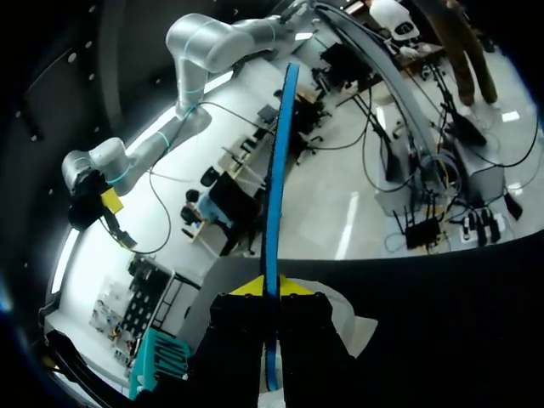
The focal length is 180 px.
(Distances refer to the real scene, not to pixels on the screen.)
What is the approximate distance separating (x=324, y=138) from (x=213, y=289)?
9.784 feet

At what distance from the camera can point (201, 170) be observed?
3098 millimetres

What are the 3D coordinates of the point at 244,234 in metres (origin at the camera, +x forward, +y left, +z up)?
(2.709, 0.429, -0.391)

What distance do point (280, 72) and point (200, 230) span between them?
4.206 meters

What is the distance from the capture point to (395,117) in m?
1.507

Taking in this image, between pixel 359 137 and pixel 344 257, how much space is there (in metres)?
1.586

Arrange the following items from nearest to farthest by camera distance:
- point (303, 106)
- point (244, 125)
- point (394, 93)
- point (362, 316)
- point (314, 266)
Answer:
point (362, 316), point (314, 266), point (394, 93), point (303, 106), point (244, 125)

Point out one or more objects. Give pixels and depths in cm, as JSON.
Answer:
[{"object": "shoe", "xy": [344, 319], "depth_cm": 14.0}, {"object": "insole", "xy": [276, 186], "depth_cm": 8.5}]

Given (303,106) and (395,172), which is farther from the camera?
(303,106)

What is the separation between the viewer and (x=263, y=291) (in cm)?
8.9

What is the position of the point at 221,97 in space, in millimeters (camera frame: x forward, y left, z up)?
(3626, 1235, 2696)

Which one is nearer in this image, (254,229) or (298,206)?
(298,206)

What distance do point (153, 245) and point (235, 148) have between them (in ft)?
7.771

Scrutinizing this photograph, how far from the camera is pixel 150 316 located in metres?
1.774

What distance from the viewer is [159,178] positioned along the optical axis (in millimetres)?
2658

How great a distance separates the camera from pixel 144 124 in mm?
2292

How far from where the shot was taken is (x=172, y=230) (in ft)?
8.621

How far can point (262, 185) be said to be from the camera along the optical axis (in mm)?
3268
